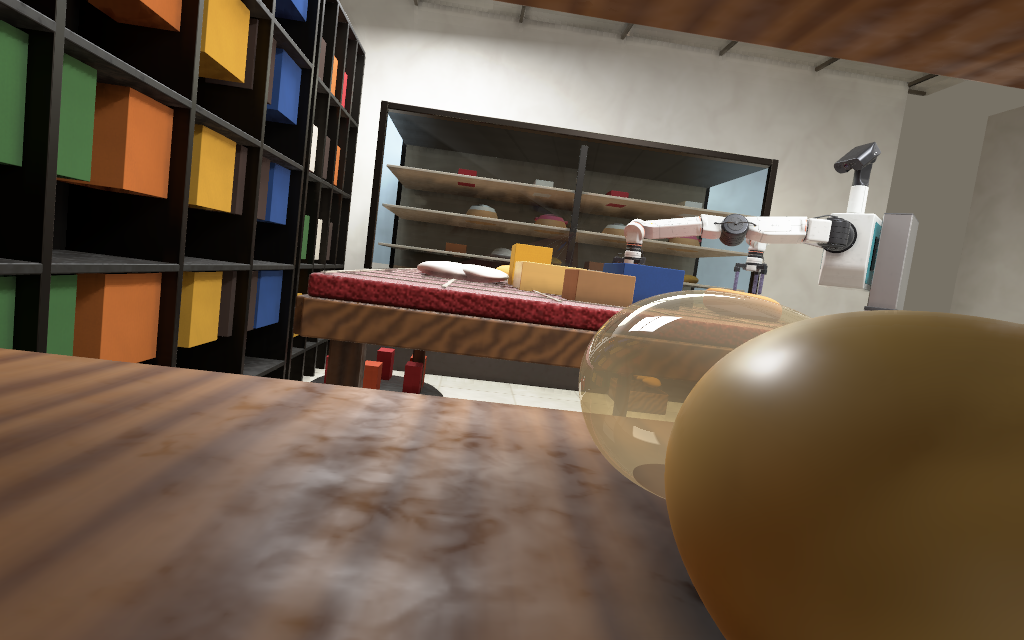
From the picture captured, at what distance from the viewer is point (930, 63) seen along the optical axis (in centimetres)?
53.1

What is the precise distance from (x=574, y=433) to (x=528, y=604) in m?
0.260

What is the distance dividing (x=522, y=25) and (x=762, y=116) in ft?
8.379

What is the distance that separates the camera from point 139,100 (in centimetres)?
153.9

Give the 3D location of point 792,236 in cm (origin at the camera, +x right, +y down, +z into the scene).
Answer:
(111.1, -33.1, 222.0)

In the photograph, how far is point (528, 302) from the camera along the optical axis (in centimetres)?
117.8

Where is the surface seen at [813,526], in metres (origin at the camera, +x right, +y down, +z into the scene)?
(0.074, 0.051, 0.137)

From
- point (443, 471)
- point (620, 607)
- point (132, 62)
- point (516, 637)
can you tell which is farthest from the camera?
point (132, 62)

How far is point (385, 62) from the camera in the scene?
17.522 feet

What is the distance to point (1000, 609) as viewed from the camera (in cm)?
11.0

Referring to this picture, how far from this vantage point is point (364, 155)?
17.746 ft

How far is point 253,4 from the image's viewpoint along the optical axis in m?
2.103

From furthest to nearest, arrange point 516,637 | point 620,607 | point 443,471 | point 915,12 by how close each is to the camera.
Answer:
1. point 915,12
2. point 443,471
3. point 620,607
4. point 516,637

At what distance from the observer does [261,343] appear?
289.8cm

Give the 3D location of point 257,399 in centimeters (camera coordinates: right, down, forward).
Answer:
(-20.8, 6.5, 45.8)

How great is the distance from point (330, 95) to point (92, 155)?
1.927 metres

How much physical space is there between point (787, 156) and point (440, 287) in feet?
18.335

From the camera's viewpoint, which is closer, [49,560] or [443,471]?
[49,560]

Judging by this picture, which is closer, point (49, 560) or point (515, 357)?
point (49, 560)

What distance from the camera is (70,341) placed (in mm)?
1384

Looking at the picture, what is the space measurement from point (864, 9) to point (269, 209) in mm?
2584

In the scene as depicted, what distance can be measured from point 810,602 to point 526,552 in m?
0.151
